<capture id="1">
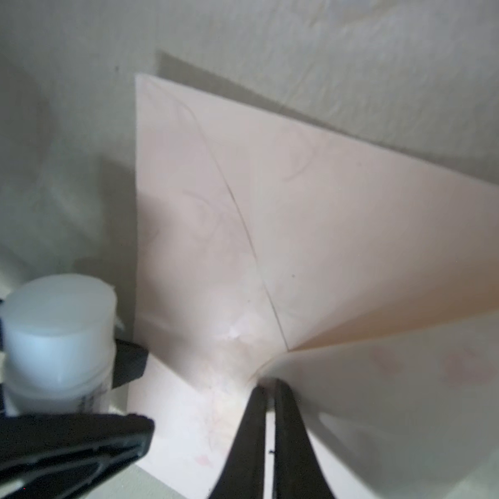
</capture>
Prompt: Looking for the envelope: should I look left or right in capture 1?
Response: Right.

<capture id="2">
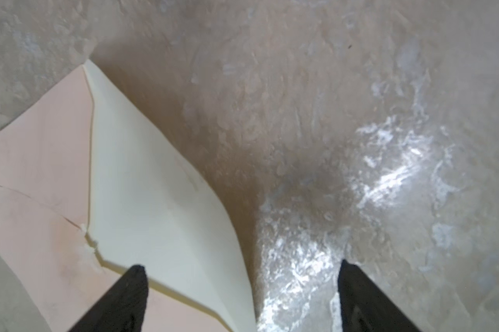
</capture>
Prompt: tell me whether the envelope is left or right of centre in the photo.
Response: Left.

